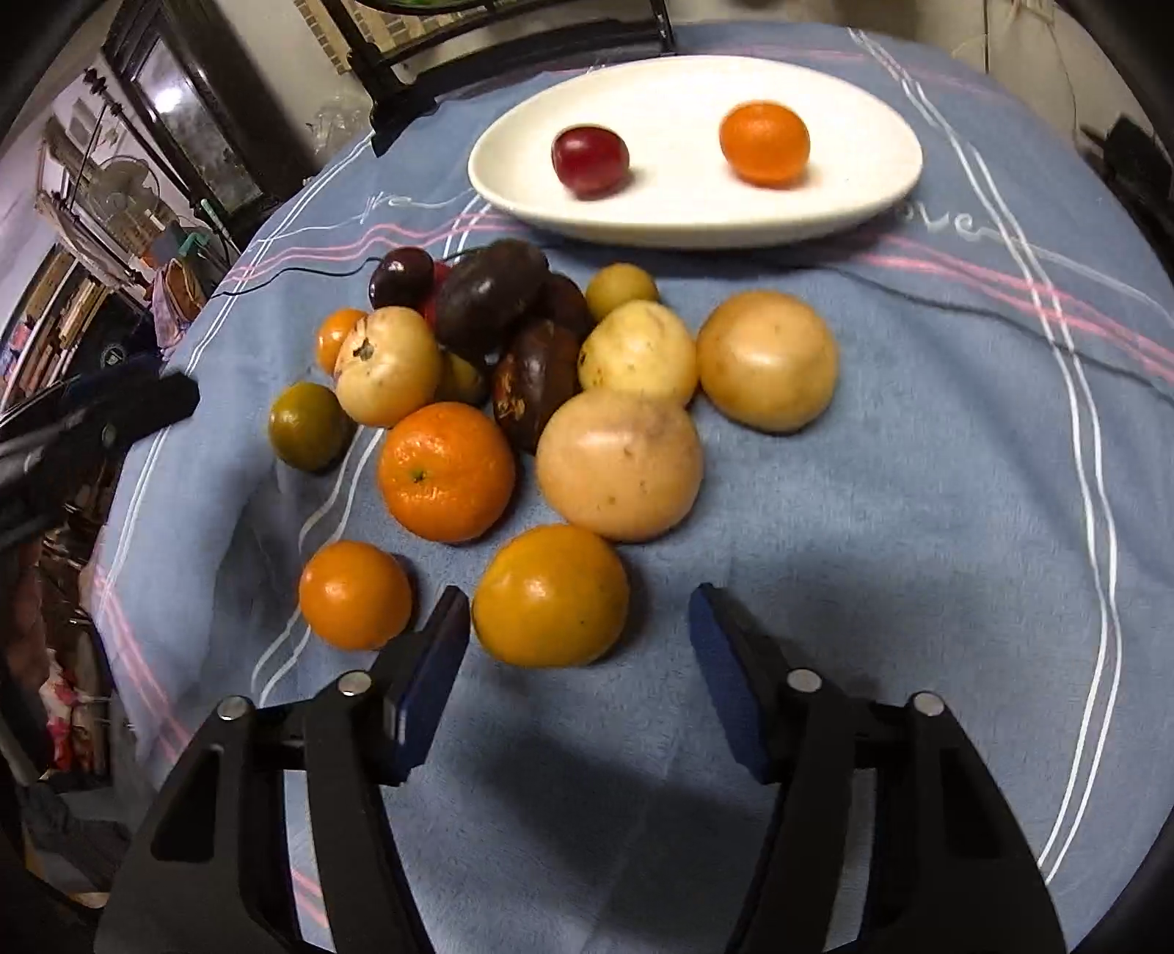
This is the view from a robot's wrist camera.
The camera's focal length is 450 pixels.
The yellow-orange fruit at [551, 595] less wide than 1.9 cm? nope
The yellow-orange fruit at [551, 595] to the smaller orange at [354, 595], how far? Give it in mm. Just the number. 66
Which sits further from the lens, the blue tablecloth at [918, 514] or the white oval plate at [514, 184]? white oval plate
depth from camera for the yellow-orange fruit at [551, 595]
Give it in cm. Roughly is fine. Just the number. 10
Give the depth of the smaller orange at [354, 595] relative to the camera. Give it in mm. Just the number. 121
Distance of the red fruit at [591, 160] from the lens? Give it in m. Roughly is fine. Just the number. 0.18
